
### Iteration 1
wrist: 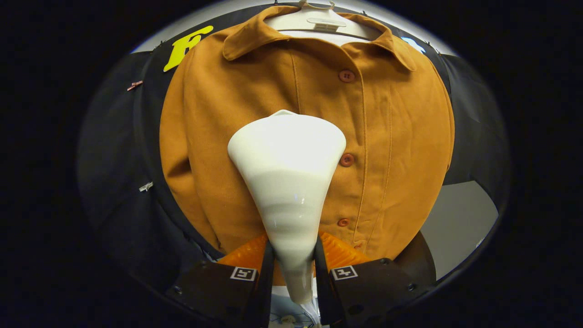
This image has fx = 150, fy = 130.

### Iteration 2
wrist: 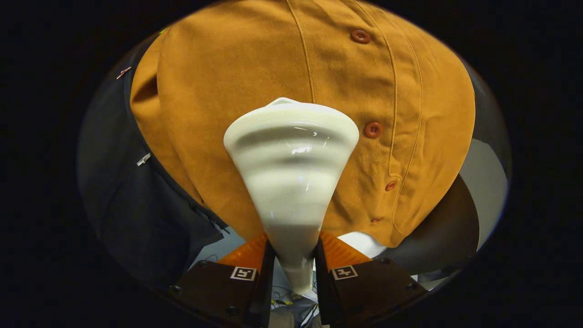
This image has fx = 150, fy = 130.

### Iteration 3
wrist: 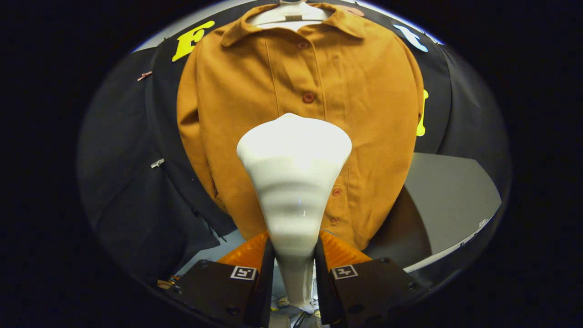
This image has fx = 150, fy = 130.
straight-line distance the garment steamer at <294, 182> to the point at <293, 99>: 128 millimeters.
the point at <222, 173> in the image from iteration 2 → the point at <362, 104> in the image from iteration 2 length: 138 millimeters.
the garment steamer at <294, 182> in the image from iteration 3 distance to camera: 110 millimeters.
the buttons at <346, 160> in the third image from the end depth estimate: 138 millimeters.
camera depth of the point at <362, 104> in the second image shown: 89 millimeters.
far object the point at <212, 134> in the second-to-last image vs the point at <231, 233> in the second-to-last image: The point at <231, 233> in the second-to-last image.
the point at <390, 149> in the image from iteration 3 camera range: 193 millimeters.
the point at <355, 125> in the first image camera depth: 123 millimeters.
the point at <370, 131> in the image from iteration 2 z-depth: 105 millimeters.
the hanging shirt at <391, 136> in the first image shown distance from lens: 129 millimeters.
